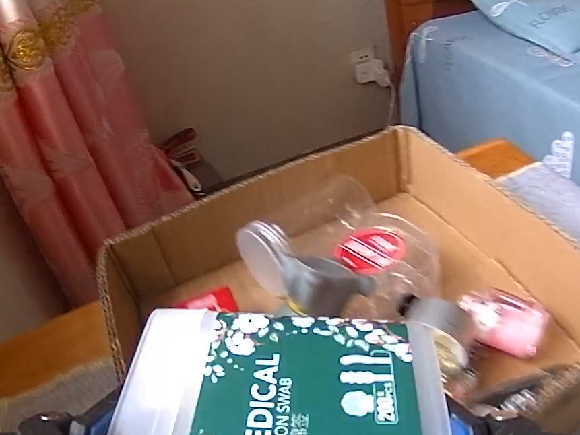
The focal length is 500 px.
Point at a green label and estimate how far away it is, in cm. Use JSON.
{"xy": [306, 405], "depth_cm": 11.6}
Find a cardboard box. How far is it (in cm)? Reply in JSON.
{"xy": [494, 241], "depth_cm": 32.0}
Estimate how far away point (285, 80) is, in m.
1.319
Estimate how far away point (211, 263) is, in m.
0.379
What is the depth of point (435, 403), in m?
0.116
